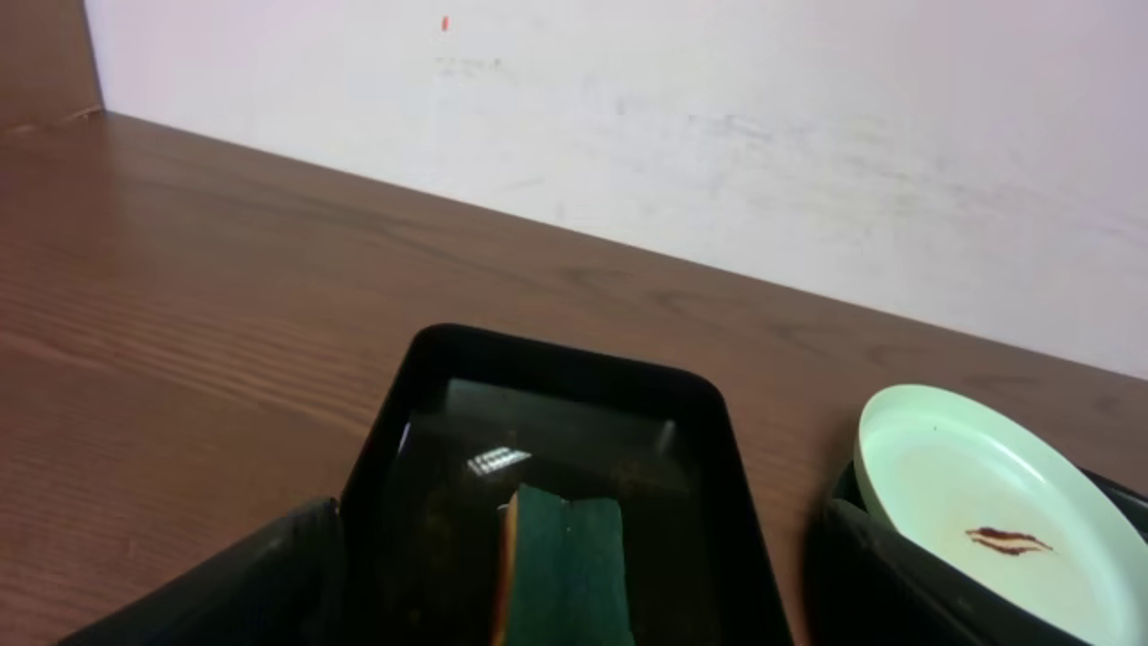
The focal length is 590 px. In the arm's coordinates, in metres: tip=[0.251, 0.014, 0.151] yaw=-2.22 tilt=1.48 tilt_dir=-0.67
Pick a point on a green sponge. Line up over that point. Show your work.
Green sponge: pixel (564, 609)
Going straight down, the gripper lands: below the image
Gap right in the image ≈ 0.026 m
Gap up in the image ≈ 0.073 m
Image right, in the arm's axes = (cos(yaw), sin(yaw)) = (cos(-2.22), sin(-2.22)) = (-0.605, -0.797)
Image up, in the arm's axes = (-sin(yaw), cos(yaw)) = (0.797, -0.605)
Move = gap right * image right + gap up * image up = 0.026 * (-0.605, -0.797) + 0.073 * (0.797, -0.605) = (0.042, -0.065) m
Goal = tip + move = (0.251, 0.014) + (0.042, -0.065) = (0.293, -0.051) m
Length of the move = sqrt(0.042^2 + (-0.065)^2) = 0.077 m
Lined up to begin with (within 0.02 m)? 0.077 >= 0.02, so no
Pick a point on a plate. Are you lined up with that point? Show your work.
Plate: pixel (978, 492)
Going straight down, the gripper lands: below the image
Gap right in the image ≈ 0.291 m
Gap up in the image ≈ 0.193 m
Image right, in the arm's axes = (cos(yaw), sin(yaw)) = (cos(-2.22), sin(-2.22)) = (-0.605, -0.797)
Image up, in the arm's axes = (-sin(yaw), cos(yaw)) = (0.797, -0.605)
Move = gap right * image right + gap up * image up = 0.291 * (-0.605, -0.797) + 0.193 * (0.797, -0.605) = (-0.022, -0.349) m
Goal = tip + move = (0.251, 0.014) + (-0.022, -0.349) = (0.229, -0.335) m
Length of the move = sqrt((-0.022)^2 + (-0.349)^2) = 0.350 m
Lined up (within 0.02 m)? 0.350 >= 0.02, so no
